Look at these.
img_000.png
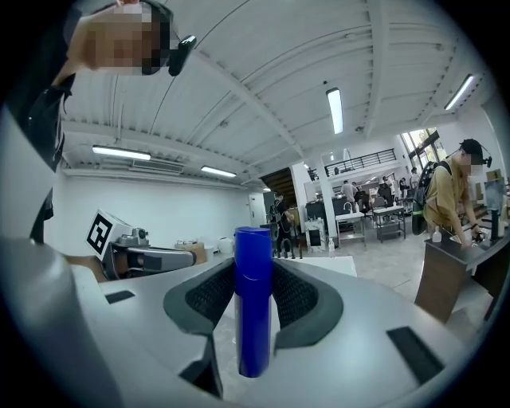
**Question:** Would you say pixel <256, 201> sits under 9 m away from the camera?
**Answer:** yes

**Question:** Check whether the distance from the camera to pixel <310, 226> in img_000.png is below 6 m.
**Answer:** yes

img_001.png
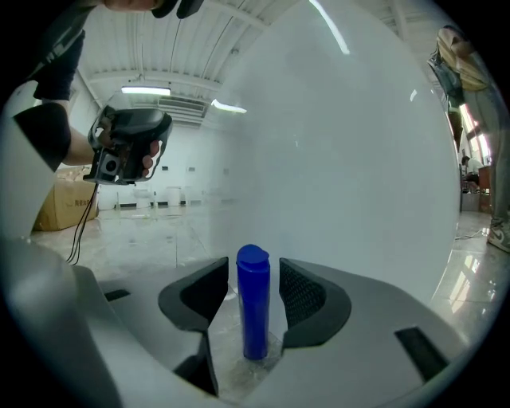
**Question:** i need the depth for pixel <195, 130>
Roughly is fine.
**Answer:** 3.4 m

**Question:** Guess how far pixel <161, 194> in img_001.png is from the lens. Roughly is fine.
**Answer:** 3.0 m

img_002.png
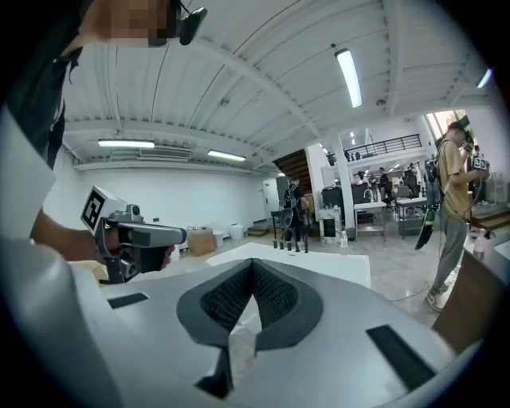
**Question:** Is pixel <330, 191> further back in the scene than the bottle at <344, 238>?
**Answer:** yes

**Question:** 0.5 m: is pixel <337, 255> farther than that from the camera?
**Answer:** yes

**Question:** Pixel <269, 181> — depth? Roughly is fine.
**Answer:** 5.9 m

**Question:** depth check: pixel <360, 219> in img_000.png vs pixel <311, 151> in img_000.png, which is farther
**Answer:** pixel <311, 151> in img_000.png

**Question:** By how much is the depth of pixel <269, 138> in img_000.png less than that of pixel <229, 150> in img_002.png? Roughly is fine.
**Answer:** 0.9 m

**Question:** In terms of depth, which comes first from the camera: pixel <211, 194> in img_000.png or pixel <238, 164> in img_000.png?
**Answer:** pixel <238, 164> in img_000.png

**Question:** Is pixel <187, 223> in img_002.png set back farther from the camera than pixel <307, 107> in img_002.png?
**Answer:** yes

